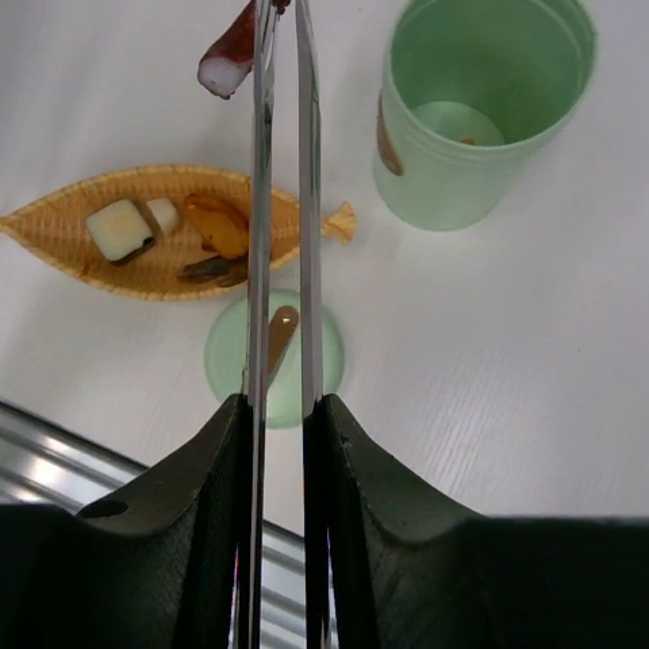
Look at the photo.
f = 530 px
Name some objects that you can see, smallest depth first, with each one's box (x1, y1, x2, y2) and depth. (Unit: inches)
1. red sausage-shaped object: [197, 0, 289, 99], 8.8 in
2. green plastic container: [373, 0, 596, 231], 15.2 in
3. orange toy food: [184, 193, 249, 260], 15.6 in
4. dark brown piece: [177, 256, 247, 287], 15.8 in
5. light green lid: [204, 291, 343, 429], 16.0 in
6. small white piece: [146, 199, 180, 235], 16.0 in
7. small white piece: [85, 200, 154, 262], 16.1 in

